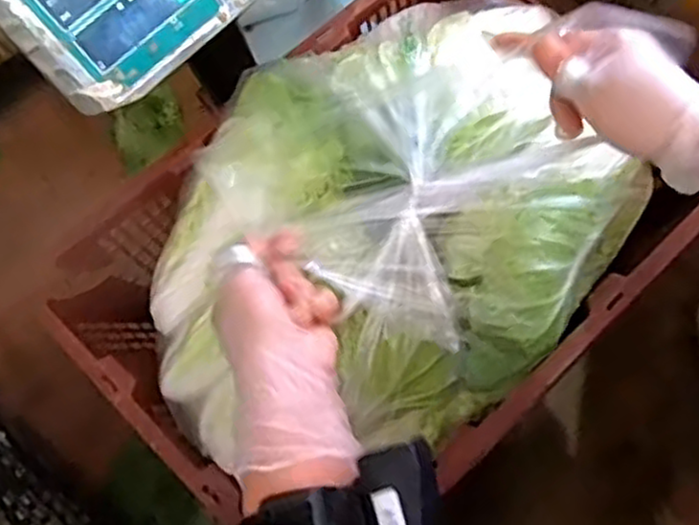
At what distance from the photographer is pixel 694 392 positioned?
2.605ft

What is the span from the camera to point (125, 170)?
0.877m

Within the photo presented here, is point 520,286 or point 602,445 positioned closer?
point 520,286

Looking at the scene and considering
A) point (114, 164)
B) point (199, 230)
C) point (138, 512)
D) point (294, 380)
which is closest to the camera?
point (294, 380)

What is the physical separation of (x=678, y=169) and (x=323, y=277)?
0.704ft

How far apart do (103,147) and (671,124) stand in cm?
68.2

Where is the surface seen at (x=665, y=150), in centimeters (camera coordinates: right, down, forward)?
(17.5, -6.3, 40.1)

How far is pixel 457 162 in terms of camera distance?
48.6cm

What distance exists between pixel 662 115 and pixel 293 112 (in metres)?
0.252

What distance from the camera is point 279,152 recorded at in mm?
509

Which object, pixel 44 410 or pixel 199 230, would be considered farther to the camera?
pixel 44 410

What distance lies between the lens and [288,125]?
0.521 meters

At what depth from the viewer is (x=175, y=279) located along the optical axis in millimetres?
574

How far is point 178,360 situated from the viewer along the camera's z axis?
561mm

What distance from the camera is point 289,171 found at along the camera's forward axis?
510 millimetres

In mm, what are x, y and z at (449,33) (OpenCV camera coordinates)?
(76, -175, 543)

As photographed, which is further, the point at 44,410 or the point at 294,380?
the point at 44,410

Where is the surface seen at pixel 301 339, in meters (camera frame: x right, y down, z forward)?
(-0.027, 0.041, 0.419)

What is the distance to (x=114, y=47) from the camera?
508mm

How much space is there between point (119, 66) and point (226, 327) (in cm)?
21.6

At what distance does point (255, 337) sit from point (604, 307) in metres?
0.280

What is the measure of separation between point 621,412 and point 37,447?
0.612 meters

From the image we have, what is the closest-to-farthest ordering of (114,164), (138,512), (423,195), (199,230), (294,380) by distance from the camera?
(294,380) → (423,195) → (199,230) → (138,512) → (114,164)
